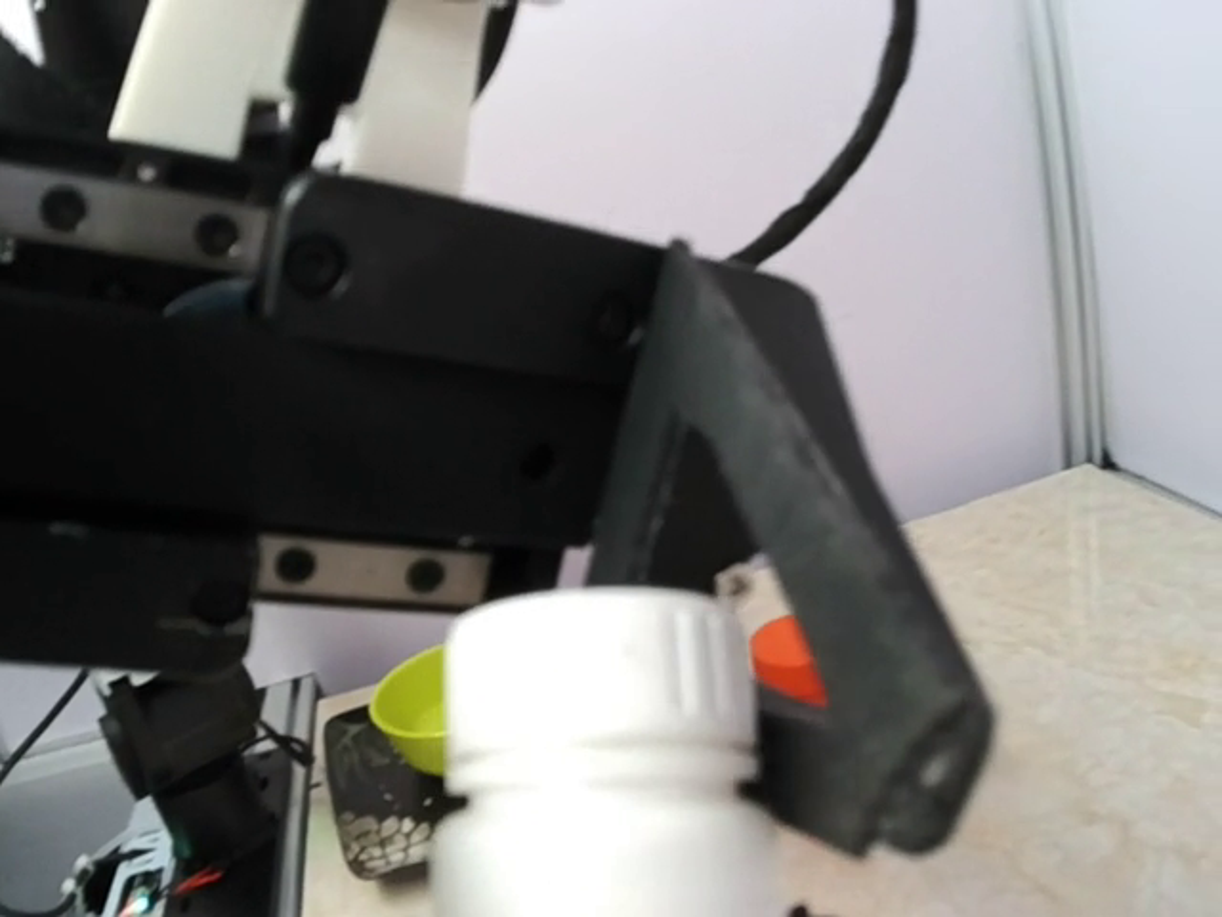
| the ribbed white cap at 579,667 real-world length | 1 inch |
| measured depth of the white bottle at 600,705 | 3 inches |
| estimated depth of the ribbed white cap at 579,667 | 3 inches |
